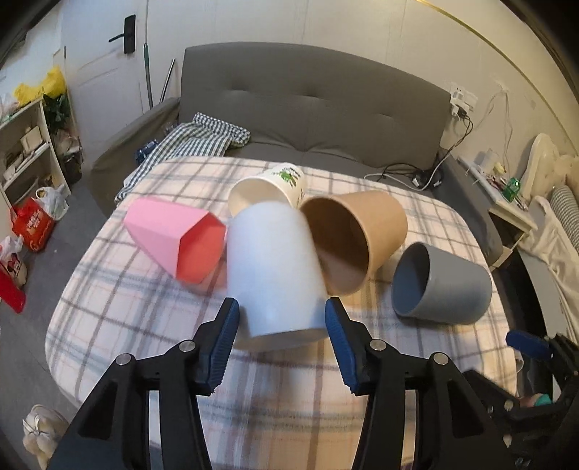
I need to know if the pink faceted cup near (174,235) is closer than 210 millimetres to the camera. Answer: Yes.
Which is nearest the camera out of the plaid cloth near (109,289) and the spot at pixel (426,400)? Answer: The spot at pixel (426,400).
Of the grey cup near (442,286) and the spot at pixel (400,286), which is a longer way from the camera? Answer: The spot at pixel (400,286).
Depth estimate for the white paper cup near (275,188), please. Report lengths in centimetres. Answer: 19.8 centimetres.
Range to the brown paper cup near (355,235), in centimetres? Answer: 23.4 centimetres.
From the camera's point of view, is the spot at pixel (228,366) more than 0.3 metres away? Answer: No.
